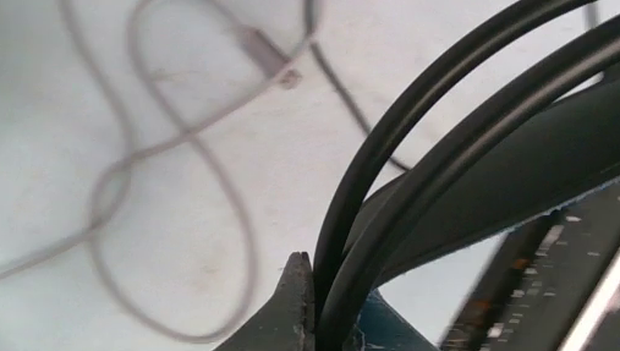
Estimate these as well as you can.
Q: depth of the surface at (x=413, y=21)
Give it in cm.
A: Depth: 37.1 centimetres.
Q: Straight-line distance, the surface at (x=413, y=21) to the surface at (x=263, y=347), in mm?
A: I'd say 329 millimetres.
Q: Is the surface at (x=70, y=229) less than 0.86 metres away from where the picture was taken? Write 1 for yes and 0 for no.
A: 1
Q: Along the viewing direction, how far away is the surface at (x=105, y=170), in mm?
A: The depth is 387 millimetres.
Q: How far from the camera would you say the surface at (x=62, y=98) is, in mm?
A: 392 millimetres.
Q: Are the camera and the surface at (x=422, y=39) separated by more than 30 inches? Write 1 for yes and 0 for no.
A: 0
